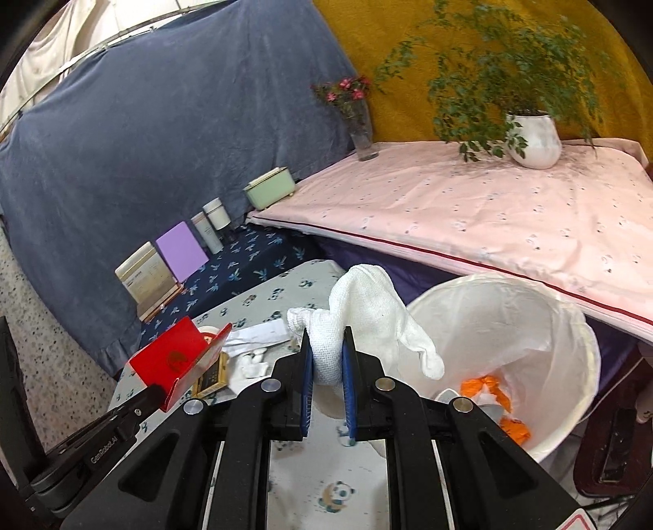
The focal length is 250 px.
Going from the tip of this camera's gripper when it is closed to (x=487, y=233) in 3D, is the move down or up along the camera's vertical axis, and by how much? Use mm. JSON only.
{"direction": "up", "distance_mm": 97}

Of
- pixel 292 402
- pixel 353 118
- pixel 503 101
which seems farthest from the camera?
pixel 353 118

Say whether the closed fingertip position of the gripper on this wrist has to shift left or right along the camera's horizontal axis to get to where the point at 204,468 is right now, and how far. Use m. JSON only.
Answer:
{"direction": "left", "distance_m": 0.036}

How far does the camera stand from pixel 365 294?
0.132 m

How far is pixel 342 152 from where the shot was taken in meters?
1.190

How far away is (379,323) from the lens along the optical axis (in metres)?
0.132

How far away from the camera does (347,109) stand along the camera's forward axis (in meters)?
0.916

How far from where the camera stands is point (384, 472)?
0.171 metres

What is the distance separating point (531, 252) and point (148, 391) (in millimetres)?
436

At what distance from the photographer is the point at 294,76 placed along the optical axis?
35.11 inches

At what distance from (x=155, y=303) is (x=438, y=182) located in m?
0.996

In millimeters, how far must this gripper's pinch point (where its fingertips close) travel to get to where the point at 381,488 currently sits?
161

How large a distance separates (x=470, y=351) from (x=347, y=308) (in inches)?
13.44

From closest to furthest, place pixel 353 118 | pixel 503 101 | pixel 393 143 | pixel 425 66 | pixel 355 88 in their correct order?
pixel 503 101 → pixel 425 66 → pixel 355 88 → pixel 353 118 → pixel 393 143

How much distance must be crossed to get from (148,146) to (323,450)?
3.673 feet

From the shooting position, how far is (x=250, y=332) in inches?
13.70

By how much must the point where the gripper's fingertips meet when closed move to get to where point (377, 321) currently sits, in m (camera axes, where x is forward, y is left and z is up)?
(0.003, -0.025, 0.011)

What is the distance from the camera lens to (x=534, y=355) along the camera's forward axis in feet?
0.845

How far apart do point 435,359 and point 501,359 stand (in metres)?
0.304

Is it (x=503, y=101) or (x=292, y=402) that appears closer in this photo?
(x=292, y=402)

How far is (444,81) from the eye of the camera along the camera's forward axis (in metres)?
0.385

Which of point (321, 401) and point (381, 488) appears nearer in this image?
point (321, 401)

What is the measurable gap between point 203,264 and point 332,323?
0.990m

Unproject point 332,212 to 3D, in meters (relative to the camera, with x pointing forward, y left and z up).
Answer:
(0.593, -0.008, 0.148)

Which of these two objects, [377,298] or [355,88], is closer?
[377,298]

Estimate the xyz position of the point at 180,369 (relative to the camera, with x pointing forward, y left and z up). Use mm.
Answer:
(163, 116, -74)

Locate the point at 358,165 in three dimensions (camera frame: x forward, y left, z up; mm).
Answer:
(995, -125, 458)
